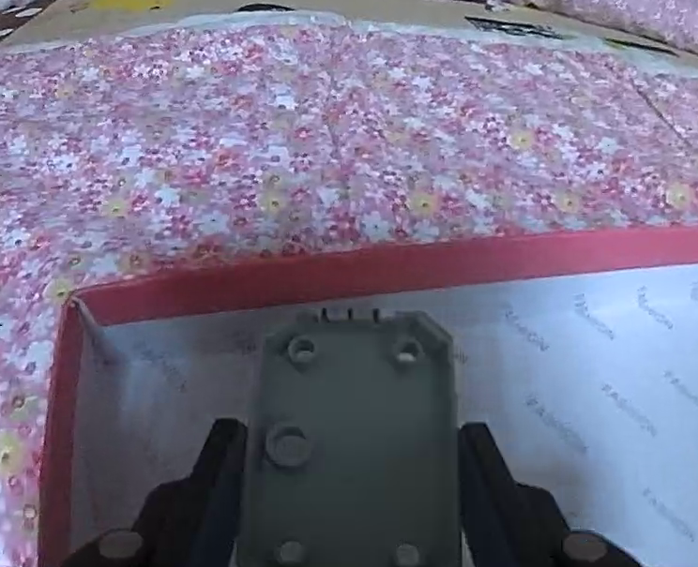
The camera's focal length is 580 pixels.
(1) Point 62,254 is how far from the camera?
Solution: I'd estimate 19.7 cm.
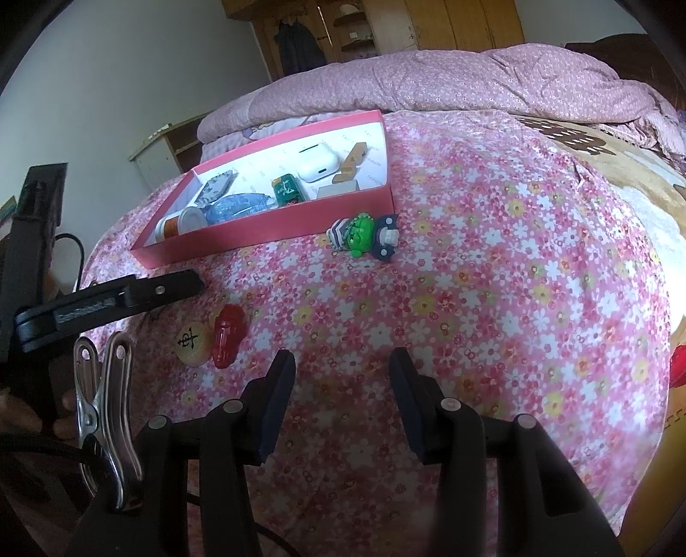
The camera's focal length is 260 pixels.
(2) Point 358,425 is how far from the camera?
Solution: I'd estimate 10.9 cm.
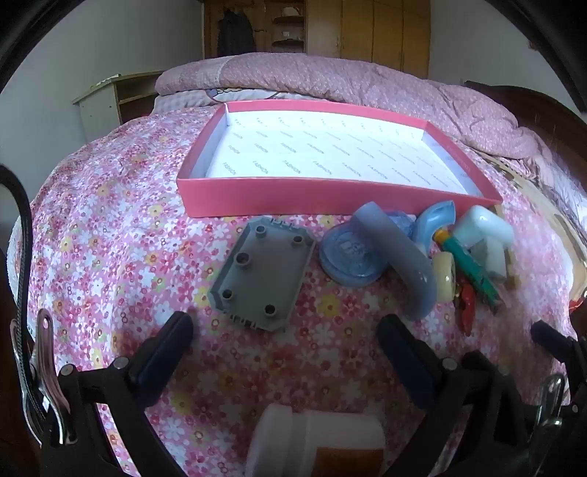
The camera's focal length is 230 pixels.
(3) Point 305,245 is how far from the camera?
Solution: I'd estimate 13.4 cm.
